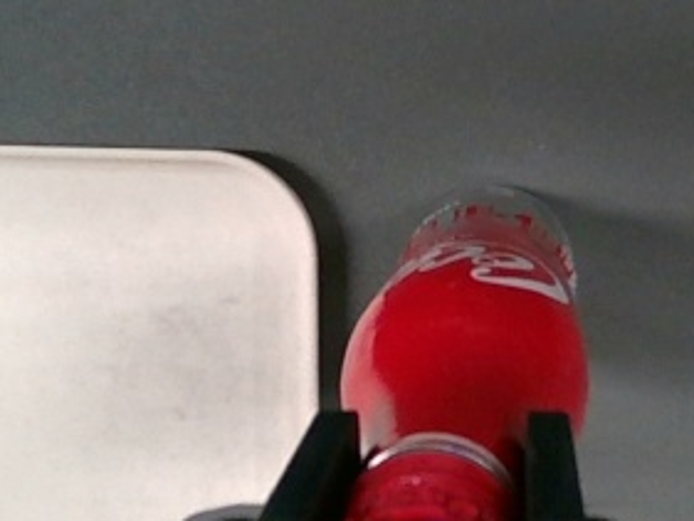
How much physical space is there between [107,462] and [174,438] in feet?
0.08

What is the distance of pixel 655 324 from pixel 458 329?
0.14 meters

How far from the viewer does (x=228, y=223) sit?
0.31 metres

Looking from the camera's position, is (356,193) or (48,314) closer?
(356,193)

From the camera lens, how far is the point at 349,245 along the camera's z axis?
306 millimetres

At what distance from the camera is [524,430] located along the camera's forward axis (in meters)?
0.15

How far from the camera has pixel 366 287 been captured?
1.011ft

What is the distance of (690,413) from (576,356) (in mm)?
137

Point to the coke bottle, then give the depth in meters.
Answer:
[463, 411], 0.153 meters

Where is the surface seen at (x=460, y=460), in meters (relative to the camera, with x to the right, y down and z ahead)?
(0.016, 0.027, 0.133)

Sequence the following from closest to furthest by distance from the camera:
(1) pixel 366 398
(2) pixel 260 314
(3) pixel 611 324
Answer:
(1) pixel 366 398
(3) pixel 611 324
(2) pixel 260 314

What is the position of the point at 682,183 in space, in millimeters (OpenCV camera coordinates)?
(102, -23, 280)

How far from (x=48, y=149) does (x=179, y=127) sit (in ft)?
0.14

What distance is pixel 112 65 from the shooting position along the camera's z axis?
309mm

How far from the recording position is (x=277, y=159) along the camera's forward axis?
0.30 m

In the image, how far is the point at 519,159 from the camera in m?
0.29

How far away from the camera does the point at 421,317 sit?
0.574 feet

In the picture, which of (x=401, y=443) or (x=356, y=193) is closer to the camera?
(x=401, y=443)
